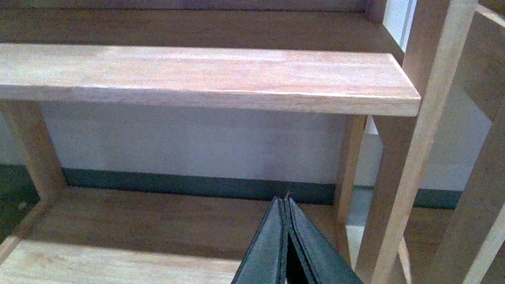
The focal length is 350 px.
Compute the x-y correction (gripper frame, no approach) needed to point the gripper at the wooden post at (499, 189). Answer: right 23.5 centimeters, down 15.0 centimeters
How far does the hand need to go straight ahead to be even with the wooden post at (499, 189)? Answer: roughly 19.3 centimeters
